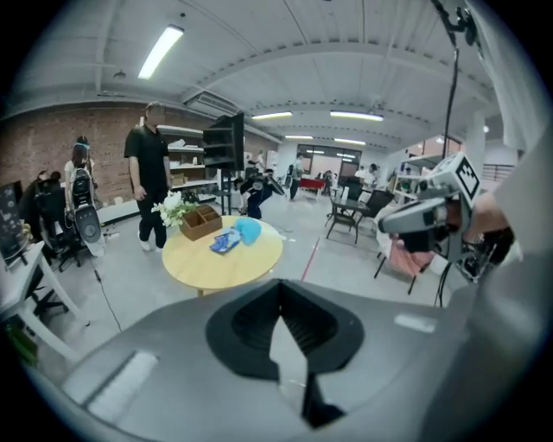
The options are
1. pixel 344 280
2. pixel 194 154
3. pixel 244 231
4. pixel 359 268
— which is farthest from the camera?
pixel 194 154

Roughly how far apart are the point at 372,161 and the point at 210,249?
6.772m

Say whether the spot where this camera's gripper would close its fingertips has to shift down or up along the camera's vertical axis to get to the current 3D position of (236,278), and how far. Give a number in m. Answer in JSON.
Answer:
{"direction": "down", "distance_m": 0.172}

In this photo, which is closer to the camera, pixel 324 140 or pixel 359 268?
pixel 359 268

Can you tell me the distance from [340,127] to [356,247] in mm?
4455

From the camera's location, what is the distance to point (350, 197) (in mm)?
2684

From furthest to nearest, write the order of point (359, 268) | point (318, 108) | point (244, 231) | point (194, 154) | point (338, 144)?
point (338, 144) → point (194, 154) → point (318, 108) → point (359, 268) → point (244, 231)

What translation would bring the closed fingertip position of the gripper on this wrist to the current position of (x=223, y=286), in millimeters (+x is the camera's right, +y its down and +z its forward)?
(-187, 183, 270)

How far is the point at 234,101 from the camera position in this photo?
9.487 ft

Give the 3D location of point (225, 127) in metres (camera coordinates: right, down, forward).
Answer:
(-0.720, -1.220, 1.547)

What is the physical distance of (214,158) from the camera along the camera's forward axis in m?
1.923

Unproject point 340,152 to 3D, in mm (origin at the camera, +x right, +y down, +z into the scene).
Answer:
(2755, -2724, 5045)

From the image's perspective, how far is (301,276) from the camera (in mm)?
1349

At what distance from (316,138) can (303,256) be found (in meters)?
5.389

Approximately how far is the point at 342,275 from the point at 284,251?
0.808 metres

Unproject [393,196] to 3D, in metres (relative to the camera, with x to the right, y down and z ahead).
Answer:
(2.125, -0.335, 1.914)

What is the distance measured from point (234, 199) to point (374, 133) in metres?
5.356

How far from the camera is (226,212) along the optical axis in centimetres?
284.9

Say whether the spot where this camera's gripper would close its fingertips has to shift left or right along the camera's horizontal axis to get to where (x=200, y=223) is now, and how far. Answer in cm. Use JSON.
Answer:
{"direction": "left", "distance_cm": 45.0}

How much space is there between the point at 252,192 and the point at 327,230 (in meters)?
1.658

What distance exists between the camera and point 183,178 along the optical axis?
257.5 centimetres

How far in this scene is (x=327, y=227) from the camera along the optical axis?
2.651 metres

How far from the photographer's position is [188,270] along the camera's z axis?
0.408m

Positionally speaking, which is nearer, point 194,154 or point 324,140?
point 194,154

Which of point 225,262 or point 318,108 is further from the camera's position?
point 318,108

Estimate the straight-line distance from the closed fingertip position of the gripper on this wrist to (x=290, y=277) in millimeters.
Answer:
1368

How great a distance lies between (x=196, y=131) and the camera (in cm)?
249.0
